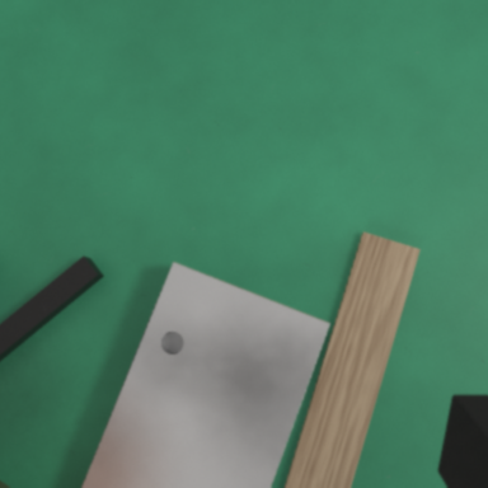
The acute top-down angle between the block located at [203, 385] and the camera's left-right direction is 69°.
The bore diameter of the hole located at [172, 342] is 1 cm.
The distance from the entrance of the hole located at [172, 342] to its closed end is 1 cm.
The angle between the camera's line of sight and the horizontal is 81°.
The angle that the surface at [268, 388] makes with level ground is 0°.
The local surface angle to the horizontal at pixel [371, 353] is 0°.
